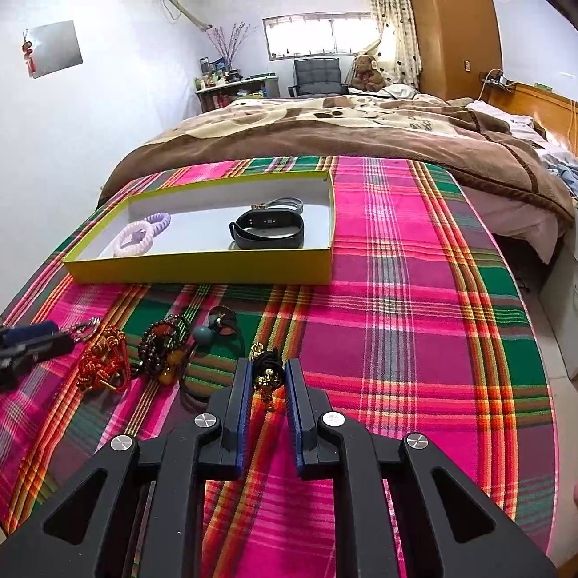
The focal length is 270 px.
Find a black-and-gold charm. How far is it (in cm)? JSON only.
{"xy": [266, 376], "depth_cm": 11.9}
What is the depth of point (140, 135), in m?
1.633
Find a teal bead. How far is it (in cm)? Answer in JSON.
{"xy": [202, 335], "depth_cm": 17.3}
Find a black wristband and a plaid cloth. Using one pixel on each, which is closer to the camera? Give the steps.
Black wristband: at (267, 229), depth ≈ 25.9 cm
Plaid cloth: at (401, 311), depth ≈ 17.1 cm
Comparison: 17.1 < 25.9
Closer to the camera: plaid cloth
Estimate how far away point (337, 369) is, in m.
0.152
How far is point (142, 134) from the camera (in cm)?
164.6
